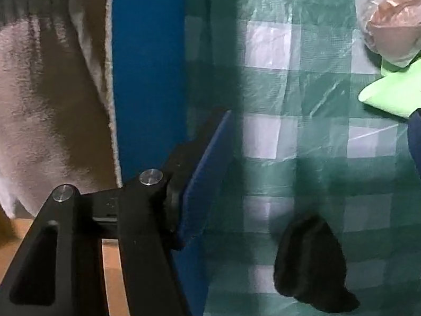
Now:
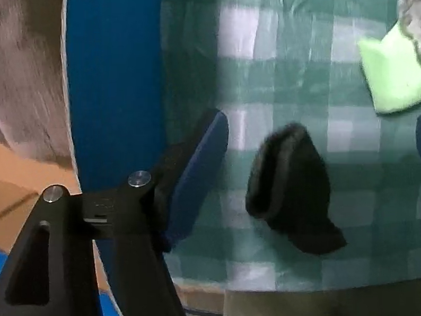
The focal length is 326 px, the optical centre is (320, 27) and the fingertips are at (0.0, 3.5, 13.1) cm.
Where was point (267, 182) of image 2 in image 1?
[293, 263]
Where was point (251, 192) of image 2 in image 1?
[279, 271]
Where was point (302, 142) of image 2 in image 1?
[321, 232]
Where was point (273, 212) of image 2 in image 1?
[300, 290]
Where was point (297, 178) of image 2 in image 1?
[318, 259]
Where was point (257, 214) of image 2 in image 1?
[285, 291]
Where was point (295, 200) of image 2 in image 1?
[318, 279]
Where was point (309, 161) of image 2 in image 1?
[328, 245]
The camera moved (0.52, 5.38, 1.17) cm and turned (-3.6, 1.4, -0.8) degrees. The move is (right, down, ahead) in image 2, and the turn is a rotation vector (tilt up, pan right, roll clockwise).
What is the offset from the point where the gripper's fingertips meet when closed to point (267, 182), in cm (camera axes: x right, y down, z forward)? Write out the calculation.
In image 1: (293, 263)
Lens distortion: too large to triangulate
Estimated depth ≈ 16.1 cm
Right of the camera ≈ -2.8 cm
Down from the camera ≈ 8.4 cm
Offset = (right, down, depth) - fingertips = (-2.8, 8.4, 16.1) - (0.0, 3.5, 13.1) = (-2.8, 4.9, 3.0) cm
Would closing now pinch that exact spot? no
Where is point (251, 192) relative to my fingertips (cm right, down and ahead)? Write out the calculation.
In image 1: (279, 271)
Lens distortion: too large to triangulate
Estimated depth ≈ 16.0 cm
Right of the camera ≈ -3.8 cm
Down from the camera ≈ 9.1 cm
Offset = (right, down, depth) - fingertips = (-3.8, 9.1, 16.0) - (0.0, 3.5, 13.1) = (-3.8, 5.6, 2.9) cm
Would closing now pinch that exact spot? no
